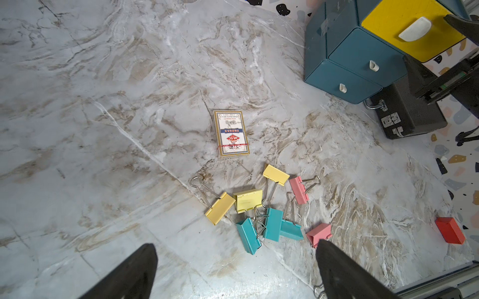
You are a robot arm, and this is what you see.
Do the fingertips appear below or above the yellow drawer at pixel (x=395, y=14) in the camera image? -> The fingertips appear below the yellow drawer at pixel (x=395, y=14) in the camera image.
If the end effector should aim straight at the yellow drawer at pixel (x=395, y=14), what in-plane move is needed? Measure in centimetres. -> 28.0 centimeters to the right and 16.3 centimeters up to line up with the yellow drawer at pixel (x=395, y=14).
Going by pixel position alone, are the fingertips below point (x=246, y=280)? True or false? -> False.
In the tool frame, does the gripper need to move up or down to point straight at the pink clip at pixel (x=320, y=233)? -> To aim directly at the pink clip at pixel (x=320, y=233), the end effector must shift, in its own frame, down.
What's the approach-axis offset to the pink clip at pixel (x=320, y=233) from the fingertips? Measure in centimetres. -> Looks like 16.6 centimeters.
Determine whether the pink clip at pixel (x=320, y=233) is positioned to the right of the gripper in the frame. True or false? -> True
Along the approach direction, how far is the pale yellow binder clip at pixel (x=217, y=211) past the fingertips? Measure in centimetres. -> 15.0 centimeters.
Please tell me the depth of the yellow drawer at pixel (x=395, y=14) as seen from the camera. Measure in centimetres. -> 29.7 centimeters from the camera.
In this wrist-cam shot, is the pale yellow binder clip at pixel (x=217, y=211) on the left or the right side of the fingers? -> My answer: left.
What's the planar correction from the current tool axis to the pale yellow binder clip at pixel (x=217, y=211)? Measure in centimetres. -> Aligning the claw with the pale yellow binder clip at pixel (x=217, y=211) in the gripper's frame takes 3.3 centimeters to the left and 11.8 centimeters down.
